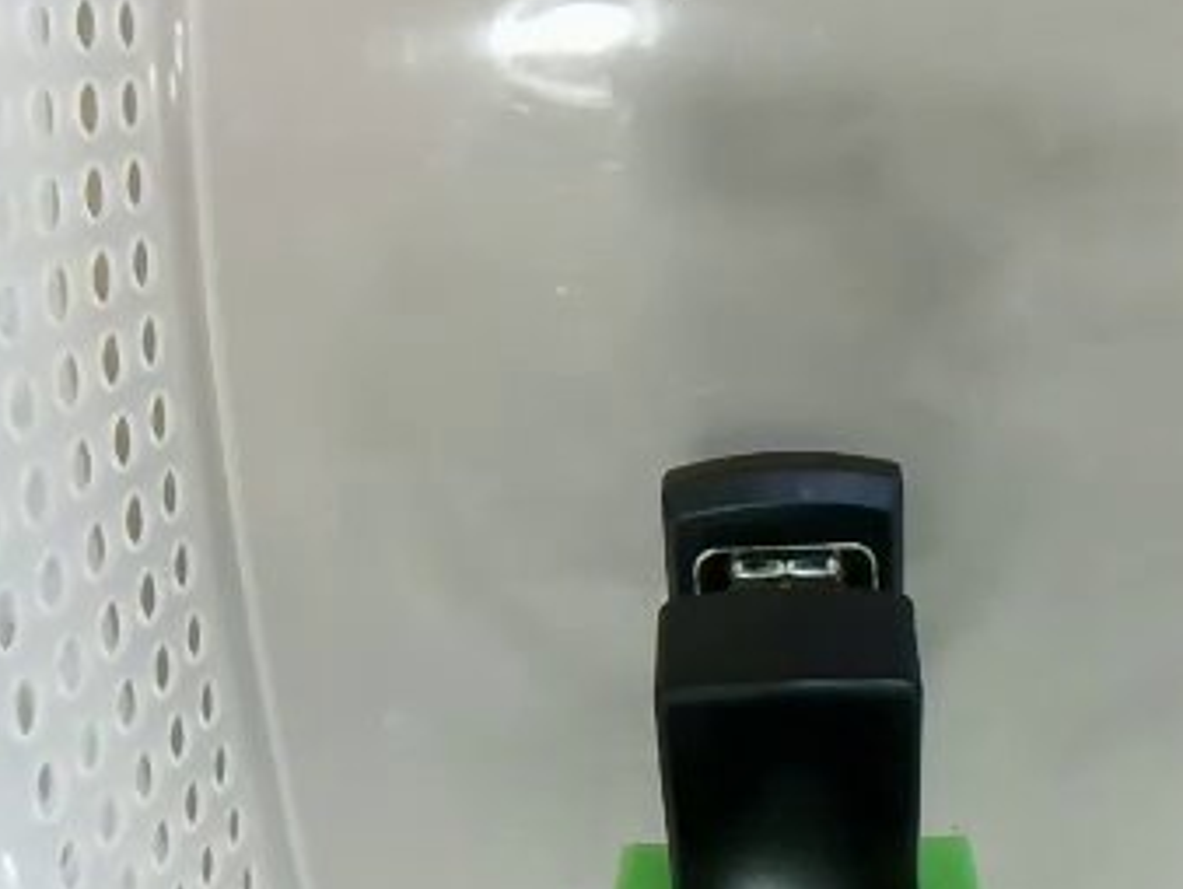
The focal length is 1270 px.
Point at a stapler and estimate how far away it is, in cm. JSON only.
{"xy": [789, 859], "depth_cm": 12.6}
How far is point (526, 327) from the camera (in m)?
0.18
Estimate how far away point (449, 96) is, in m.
0.17
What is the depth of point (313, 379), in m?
0.18
